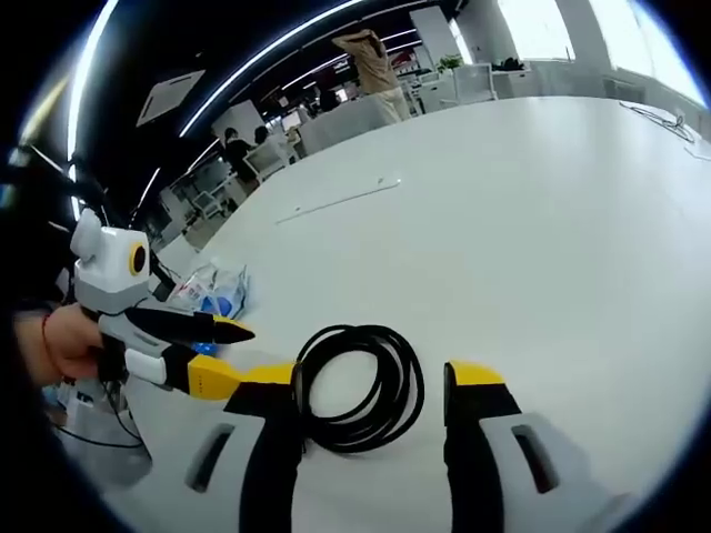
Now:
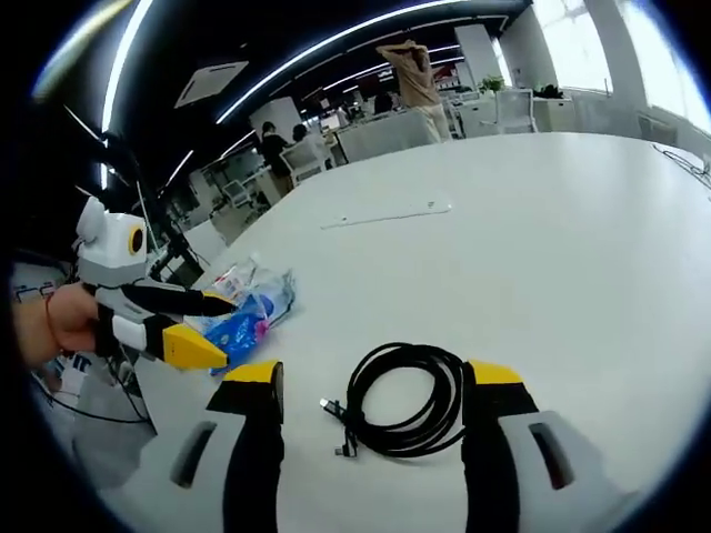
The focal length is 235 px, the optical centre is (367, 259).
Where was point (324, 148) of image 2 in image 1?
[287, 146]
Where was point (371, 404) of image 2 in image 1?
[318, 395]
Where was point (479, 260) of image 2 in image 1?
[428, 227]
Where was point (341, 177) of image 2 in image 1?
[301, 168]
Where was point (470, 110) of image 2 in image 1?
[429, 90]
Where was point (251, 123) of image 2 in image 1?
[214, 132]
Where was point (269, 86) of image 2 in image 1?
[228, 92]
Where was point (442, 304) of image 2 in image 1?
[389, 279]
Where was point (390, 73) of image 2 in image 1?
[346, 64]
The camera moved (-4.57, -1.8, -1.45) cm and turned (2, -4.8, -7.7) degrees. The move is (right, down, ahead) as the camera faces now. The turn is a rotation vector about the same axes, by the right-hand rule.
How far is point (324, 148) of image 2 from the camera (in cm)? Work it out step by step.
In image 1: (287, 146)
Lens distortion: too large to triangulate
Depth ≈ 295.8 cm
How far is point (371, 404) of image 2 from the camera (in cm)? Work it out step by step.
In image 1: (318, 395)
Lens distortion: too large to triangulate
Depth ≈ 18.6 cm
